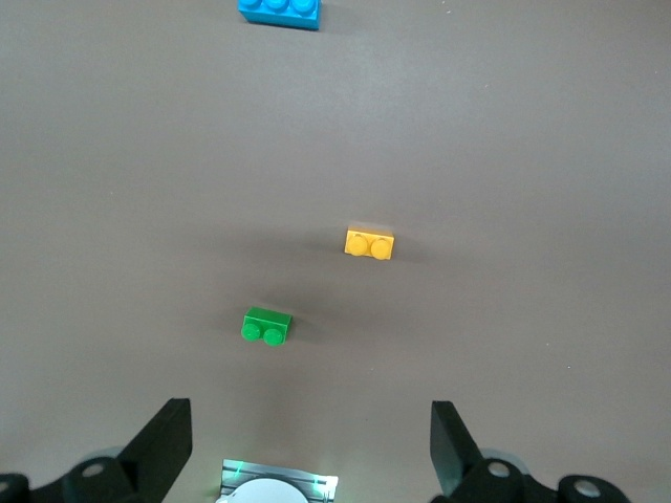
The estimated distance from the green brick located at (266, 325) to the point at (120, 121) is 34.7 cm.
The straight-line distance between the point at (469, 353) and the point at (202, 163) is 48.5 cm.
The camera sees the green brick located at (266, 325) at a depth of 58.5 cm.
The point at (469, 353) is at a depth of 62.8 cm.
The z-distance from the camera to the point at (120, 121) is 55.1 cm.
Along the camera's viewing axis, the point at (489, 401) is 65.0 cm out.
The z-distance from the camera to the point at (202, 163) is 56.4 cm.
